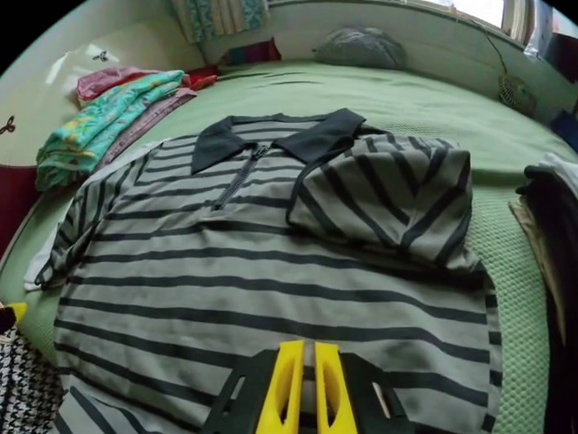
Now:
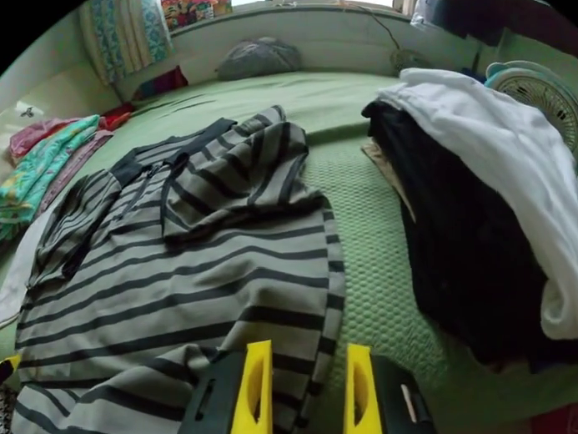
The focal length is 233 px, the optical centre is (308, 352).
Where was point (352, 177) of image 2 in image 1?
[507, 248]
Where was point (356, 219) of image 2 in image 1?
[511, 310]
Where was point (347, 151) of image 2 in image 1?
[496, 206]
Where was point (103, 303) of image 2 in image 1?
[188, 325]
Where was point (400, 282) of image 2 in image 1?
[537, 405]
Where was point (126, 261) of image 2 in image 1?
[225, 275]
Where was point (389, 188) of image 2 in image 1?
[539, 274]
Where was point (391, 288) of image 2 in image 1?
[530, 411]
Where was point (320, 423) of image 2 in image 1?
out of view
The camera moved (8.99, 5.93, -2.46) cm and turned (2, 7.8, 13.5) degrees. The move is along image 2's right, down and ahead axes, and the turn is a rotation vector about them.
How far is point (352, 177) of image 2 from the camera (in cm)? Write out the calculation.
In image 1: (507, 248)
Lens distortion: too large to triangulate
Depth by eye ≈ 21.1 cm
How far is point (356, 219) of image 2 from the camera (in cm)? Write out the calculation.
In image 1: (511, 310)
Lens distortion: too large to triangulate
Depth by eye ≈ 19.5 cm
